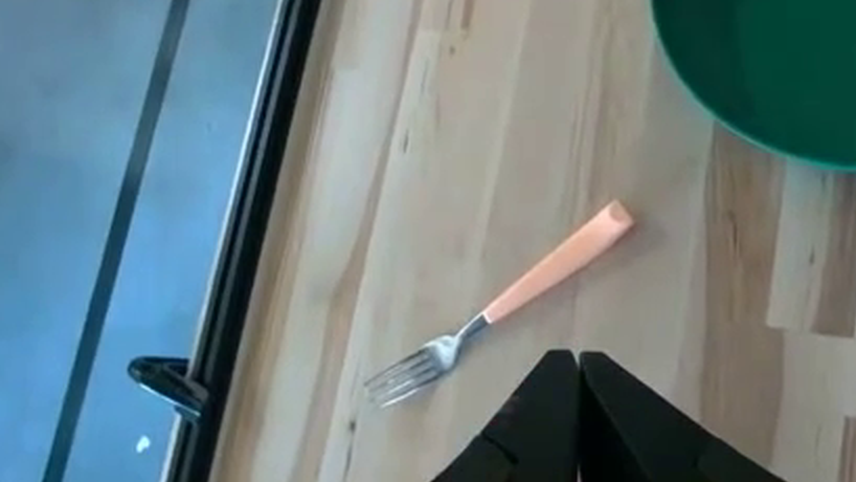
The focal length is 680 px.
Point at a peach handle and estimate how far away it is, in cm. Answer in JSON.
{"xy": [605, 229], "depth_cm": 40.3}
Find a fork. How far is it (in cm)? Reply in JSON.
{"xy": [432, 359], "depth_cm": 44.3}
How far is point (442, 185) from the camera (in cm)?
46.6
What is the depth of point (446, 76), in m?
0.482
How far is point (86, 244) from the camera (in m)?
1.890
